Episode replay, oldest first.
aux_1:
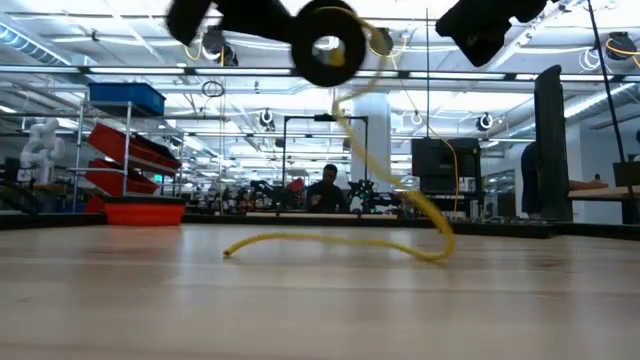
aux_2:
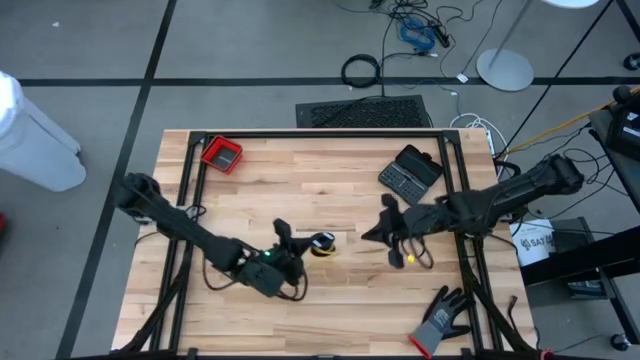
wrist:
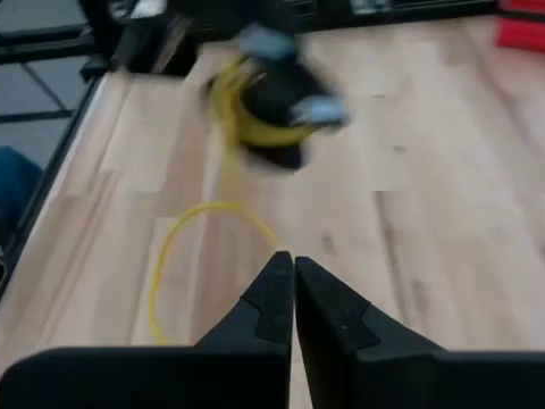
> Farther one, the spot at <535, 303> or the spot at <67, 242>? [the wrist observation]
My answer is the spot at <67, 242>.
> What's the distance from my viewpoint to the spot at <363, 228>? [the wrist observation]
0.353 metres or so.
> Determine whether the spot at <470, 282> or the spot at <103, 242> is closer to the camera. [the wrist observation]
The spot at <470, 282>.
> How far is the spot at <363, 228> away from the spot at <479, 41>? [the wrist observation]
My estimate is 0.366 metres.
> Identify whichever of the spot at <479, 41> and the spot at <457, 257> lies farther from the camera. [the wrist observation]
Looks like the spot at <479, 41>.
